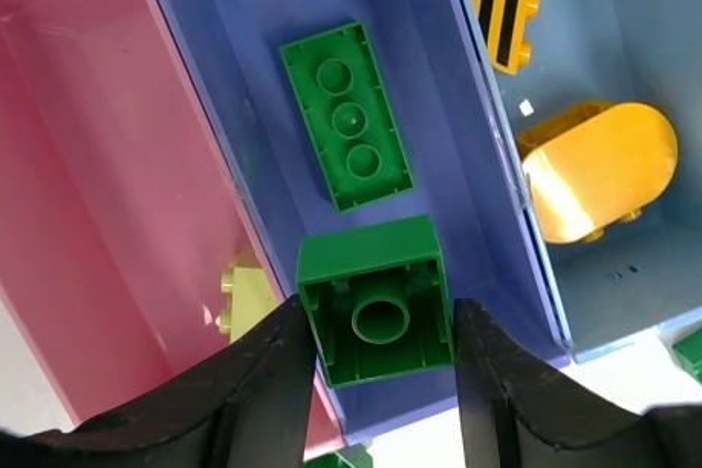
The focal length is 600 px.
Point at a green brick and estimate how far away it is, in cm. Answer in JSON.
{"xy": [332, 69], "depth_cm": 21.5}
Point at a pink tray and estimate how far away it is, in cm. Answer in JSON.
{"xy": [68, 146], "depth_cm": 22.0}
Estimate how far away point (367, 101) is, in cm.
21.9
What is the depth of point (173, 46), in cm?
15.3
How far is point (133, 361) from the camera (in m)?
0.219
